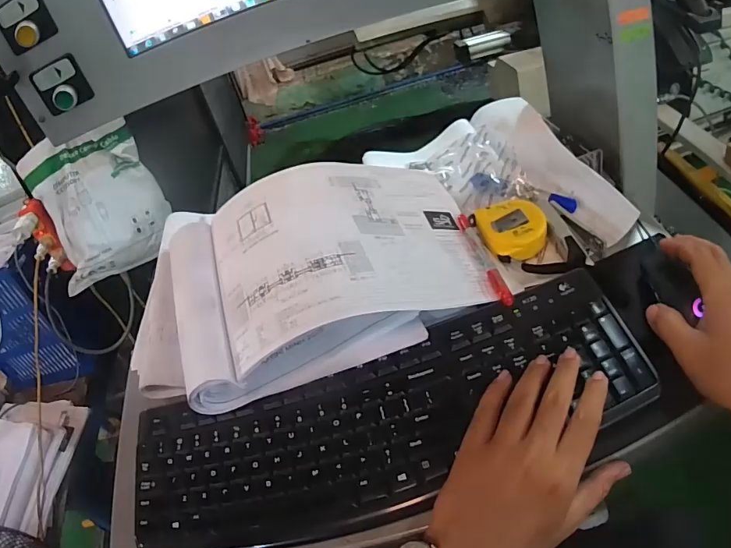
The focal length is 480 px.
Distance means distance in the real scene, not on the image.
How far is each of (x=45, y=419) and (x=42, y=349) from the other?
174mm

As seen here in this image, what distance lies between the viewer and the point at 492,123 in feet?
1.980

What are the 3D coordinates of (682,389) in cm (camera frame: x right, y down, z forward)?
(25.7, 10.4, 32.3)

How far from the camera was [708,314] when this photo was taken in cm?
29.9

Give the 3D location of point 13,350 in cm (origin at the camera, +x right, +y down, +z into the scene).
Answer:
(-80.9, 20.9, 89.2)

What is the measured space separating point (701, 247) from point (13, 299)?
1.108 m

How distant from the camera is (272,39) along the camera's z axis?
0.444 m

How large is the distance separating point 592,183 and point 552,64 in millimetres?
231

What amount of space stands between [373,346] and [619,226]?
276mm

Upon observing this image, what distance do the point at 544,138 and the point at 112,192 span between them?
64.5cm

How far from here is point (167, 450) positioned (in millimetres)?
381

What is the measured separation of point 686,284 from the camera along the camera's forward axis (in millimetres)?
351

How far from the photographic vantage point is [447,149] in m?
0.626

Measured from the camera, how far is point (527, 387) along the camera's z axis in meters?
0.318

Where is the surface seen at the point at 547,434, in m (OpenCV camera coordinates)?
(0.118, 0.108, 0.288)

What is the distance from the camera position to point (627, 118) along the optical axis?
46.5 cm

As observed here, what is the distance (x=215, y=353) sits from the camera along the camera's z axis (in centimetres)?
37.6
